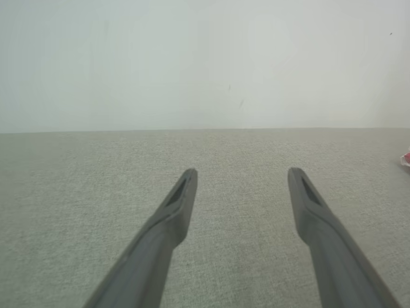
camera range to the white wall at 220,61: 19 in.
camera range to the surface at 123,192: 9 in.
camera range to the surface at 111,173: 10 in.
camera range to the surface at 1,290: 6 in.
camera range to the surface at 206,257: 6 in.
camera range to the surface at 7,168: 10 in.
